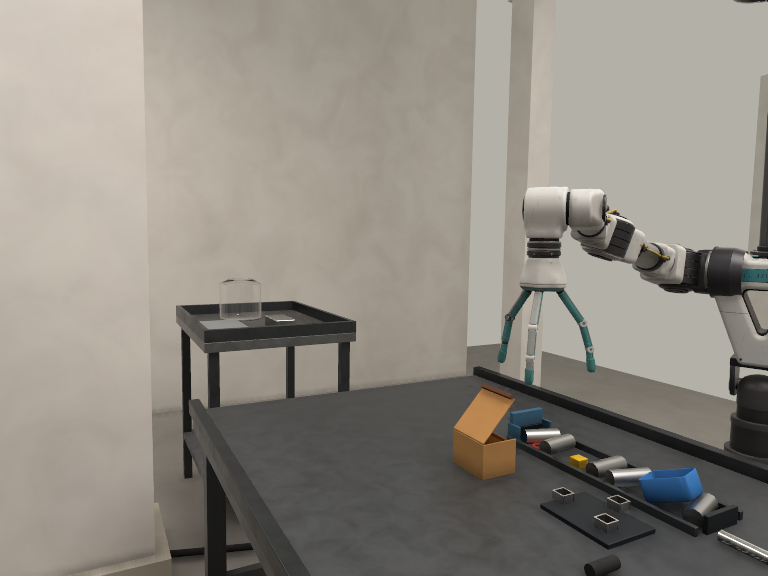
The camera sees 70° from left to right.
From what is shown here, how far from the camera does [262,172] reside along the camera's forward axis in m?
4.15

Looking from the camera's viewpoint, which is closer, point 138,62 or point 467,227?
point 138,62

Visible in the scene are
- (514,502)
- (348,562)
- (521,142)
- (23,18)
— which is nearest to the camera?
(348,562)

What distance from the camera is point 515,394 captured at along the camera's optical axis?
1.84 meters

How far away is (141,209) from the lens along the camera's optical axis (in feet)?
6.15

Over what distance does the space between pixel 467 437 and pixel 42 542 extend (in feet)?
5.03

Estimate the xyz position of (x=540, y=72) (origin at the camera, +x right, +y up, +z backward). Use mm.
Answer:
(1094, 1506, -3858)

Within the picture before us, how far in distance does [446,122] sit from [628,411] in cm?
280.3

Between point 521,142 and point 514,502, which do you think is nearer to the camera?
point 514,502

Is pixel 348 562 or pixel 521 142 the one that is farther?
pixel 521 142

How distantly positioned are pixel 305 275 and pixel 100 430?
2.59 m

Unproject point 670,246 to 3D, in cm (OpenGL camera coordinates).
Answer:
(75.2, 10.9, -144.9)

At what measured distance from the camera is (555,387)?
481.4 centimetres

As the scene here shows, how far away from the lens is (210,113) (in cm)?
394.2

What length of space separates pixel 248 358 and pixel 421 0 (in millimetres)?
3278

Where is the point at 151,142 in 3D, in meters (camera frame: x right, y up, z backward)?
(-1.593, 0.997, -3.782)

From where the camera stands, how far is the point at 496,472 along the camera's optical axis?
1.19 m

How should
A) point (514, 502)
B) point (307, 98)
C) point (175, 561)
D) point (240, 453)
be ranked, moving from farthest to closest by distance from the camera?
point (307, 98), point (175, 561), point (240, 453), point (514, 502)

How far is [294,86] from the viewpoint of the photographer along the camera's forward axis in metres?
4.21

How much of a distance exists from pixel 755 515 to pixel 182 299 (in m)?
3.64

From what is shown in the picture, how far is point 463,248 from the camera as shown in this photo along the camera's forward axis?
5058 millimetres

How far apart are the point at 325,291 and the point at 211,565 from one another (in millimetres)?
2963

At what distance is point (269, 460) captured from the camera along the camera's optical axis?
1.26 metres
